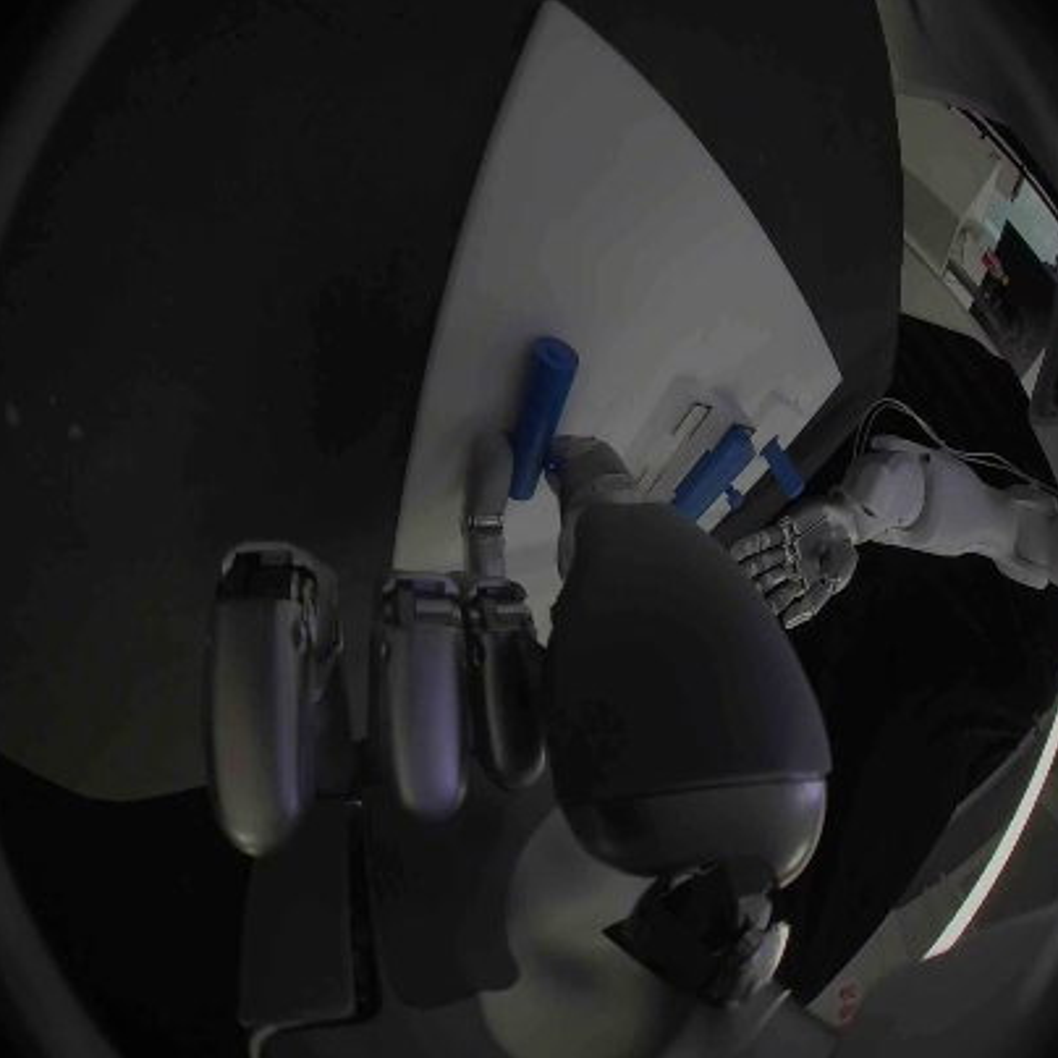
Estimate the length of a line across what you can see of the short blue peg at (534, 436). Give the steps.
True size ≈ 5.5 cm
Endpoints: (519, 498), (559, 337)
Apparent size = sqrt((559 - 519)^2 + (498 - 337)^2) = 166 px
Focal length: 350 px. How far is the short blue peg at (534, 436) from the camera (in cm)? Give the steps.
Distance = focal length * true size / apparent size = 350 * 5.5 / 166 = 11.6 cm
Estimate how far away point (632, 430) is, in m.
0.157
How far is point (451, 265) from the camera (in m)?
0.078
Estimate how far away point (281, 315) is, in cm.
6.5
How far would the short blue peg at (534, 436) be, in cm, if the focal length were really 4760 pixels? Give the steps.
Distance = focal length * true size / apparent size = 4760 * 5.5 / 166 = 157.7 cm
